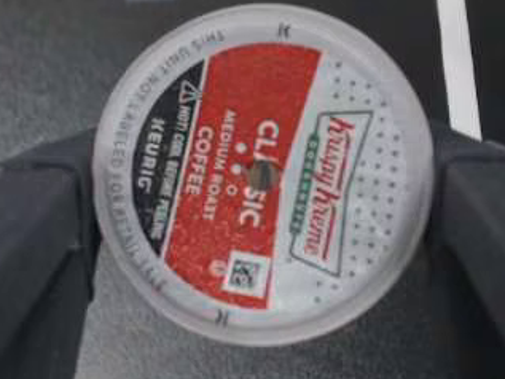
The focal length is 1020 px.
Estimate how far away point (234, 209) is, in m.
0.112
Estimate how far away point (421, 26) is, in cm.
33.3
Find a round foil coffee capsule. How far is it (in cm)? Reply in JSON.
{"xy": [265, 147], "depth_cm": 11.1}
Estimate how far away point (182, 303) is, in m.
0.111
